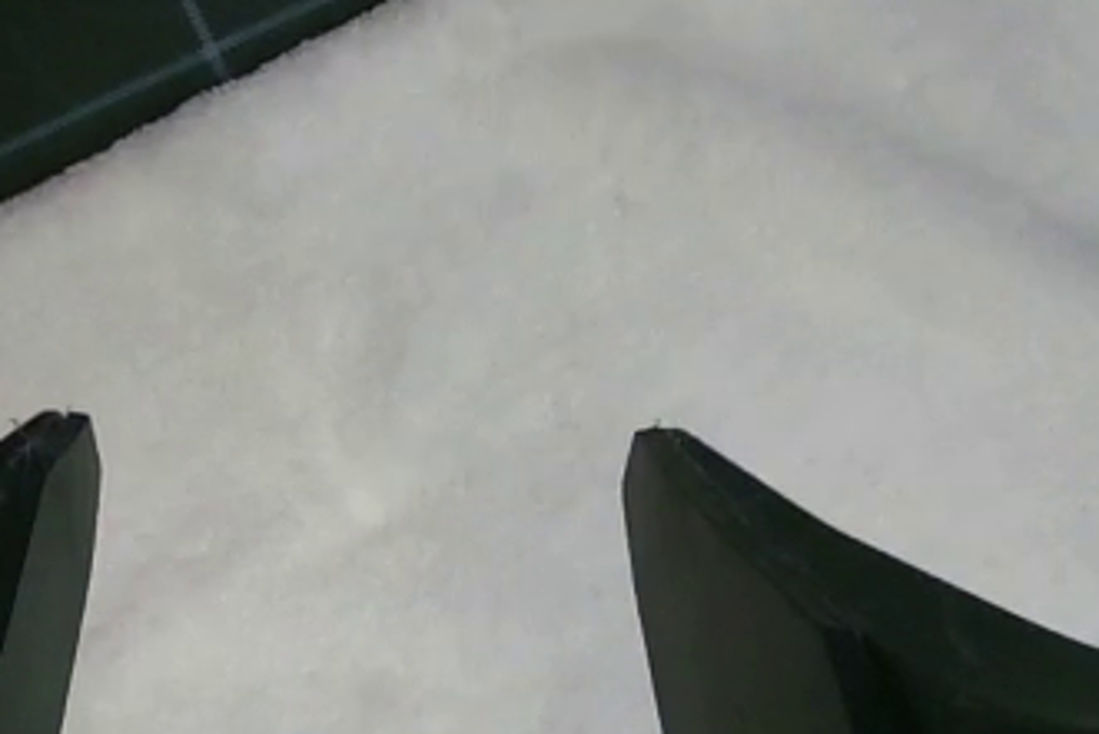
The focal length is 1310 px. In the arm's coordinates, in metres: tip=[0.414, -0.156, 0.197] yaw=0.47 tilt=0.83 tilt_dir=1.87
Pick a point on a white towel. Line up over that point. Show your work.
White towel: at (861, 154)
Spot straight below the gripper: (241, 312)
Gap right in the picture ≈ 0.166 m
Gap up in the picture ≈ 0.039 m
Picture right, in the arm's axes = (cos(yaw), sin(yaw)) = (cos(0.47), sin(0.47)) = (0.892, 0.453)
Picture up, in the arm's axes = (-sin(yaw), cos(yaw)) = (-0.453, 0.892)
Move = gap right × picture right + gap up × picture up = 0.166 × (0.892, 0.453) + 0.039 × (-0.453, 0.892) = (0.130, 0.110) m
New position = tip + move = (0.414, -0.156) + (0.130, 0.110) = (0.544, -0.046) m
Length of the move = √(0.130² + 0.110²) = 0.170 m
Lined up before the move (within 0.02 m)? 0.170 ≥ 0.02, so no
